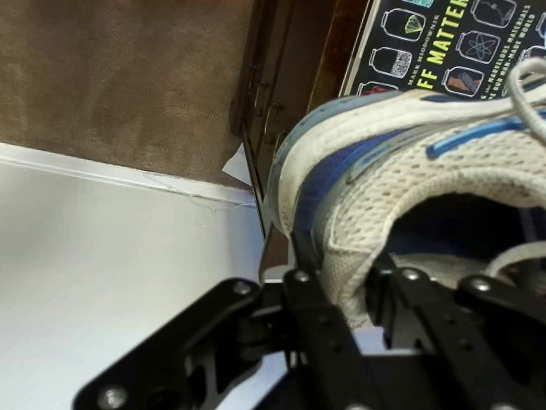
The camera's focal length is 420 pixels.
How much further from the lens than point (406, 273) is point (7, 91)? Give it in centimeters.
101.3 centimeters
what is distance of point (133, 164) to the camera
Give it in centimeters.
130.3 centimeters
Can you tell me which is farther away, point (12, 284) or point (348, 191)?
Point (12, 284)
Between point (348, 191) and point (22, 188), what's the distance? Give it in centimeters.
117.5 centimeters
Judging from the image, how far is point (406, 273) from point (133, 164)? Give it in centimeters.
127.5 centimeters
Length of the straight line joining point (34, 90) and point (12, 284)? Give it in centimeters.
61.7 centimeters
